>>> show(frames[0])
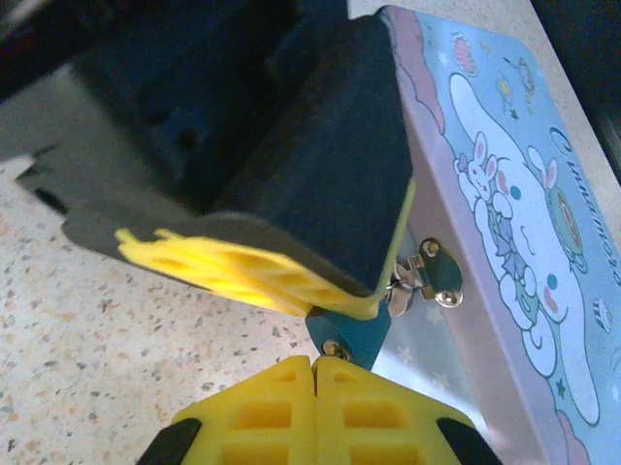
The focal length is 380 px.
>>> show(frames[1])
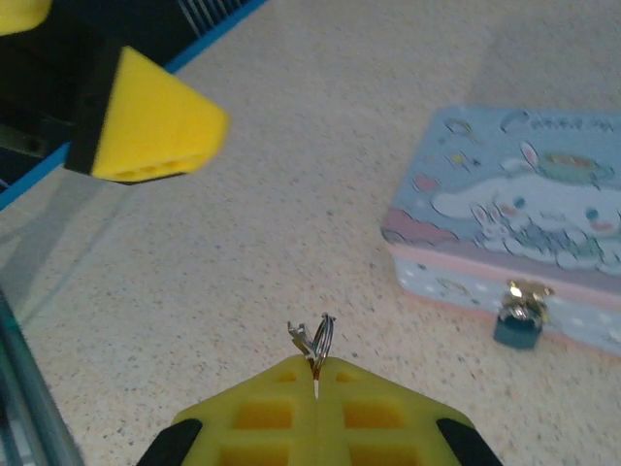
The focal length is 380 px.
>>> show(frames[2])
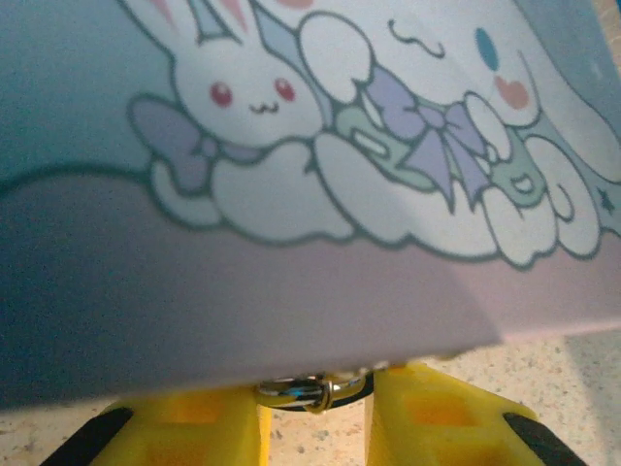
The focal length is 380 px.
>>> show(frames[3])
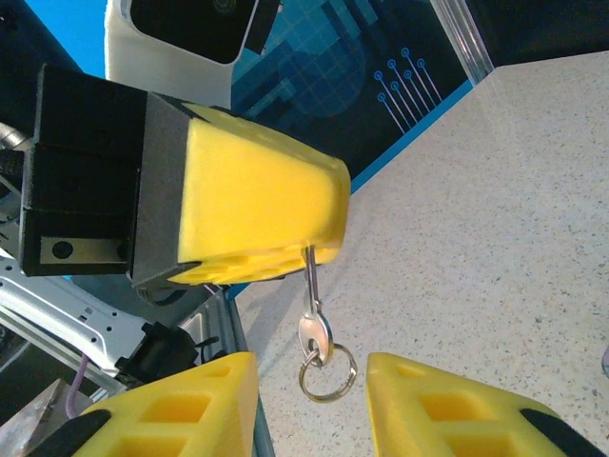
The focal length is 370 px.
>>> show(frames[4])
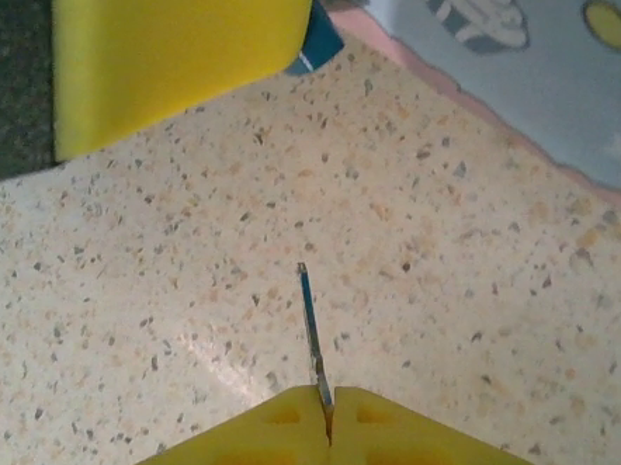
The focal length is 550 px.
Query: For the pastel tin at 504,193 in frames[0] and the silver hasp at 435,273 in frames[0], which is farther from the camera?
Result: pastel tin
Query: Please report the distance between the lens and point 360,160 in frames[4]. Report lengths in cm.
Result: 13.7
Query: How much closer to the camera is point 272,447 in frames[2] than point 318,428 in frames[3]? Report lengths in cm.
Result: 27.3
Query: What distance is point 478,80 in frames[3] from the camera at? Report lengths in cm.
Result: 81.2
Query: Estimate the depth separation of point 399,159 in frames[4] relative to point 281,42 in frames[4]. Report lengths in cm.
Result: 5.7
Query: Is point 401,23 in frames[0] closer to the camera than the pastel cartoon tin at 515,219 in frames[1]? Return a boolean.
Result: true
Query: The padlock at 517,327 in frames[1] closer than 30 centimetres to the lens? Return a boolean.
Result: true
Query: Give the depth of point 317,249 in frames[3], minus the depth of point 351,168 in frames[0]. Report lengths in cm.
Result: 2.9
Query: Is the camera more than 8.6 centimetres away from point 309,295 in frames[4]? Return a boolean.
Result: true
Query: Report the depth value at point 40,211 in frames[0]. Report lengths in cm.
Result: 12.5
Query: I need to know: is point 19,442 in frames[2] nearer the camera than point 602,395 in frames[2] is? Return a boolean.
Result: true
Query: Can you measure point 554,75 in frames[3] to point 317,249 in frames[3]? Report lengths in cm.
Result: 69.2
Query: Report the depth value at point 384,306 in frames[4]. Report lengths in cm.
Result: 13.0
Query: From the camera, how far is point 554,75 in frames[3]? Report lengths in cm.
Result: 59.6
